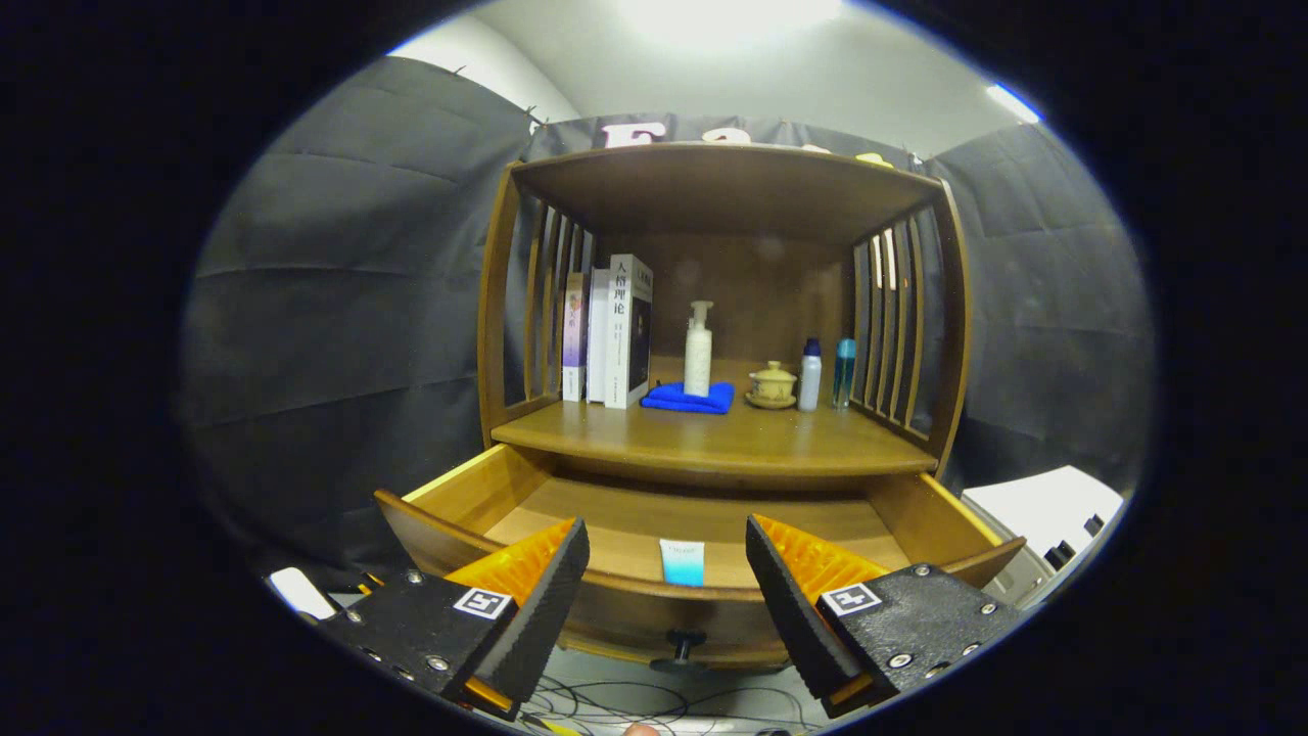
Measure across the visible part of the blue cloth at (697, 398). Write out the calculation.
Real size ~ 14.8 cm
Opposite edges: (644, 398), (733, 398)
Size in pixels = 733 - 644 = 89 px
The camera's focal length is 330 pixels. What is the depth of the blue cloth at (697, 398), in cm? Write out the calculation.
Distance = focal length * real size / size in pixels = 330 * 14.8 / 89 = 54.9 cm
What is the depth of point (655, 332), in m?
0.682
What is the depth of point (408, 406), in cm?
76.3
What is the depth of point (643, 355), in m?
0.618
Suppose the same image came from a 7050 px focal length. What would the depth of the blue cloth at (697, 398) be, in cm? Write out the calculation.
Distance = focal length * real size / size in pixels = 7050 * 14.8 / 89 = 1172.4 cm
